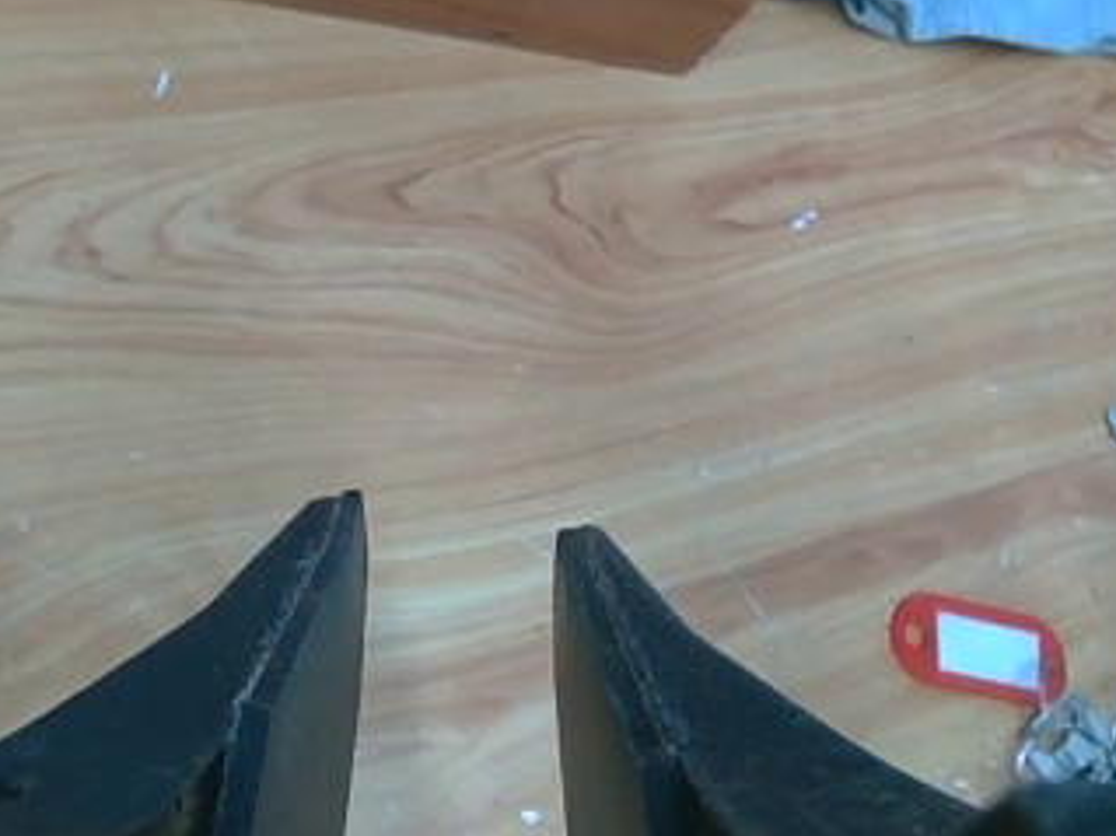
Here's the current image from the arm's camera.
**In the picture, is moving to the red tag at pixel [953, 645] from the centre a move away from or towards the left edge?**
Away from

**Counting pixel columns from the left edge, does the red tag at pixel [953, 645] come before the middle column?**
No

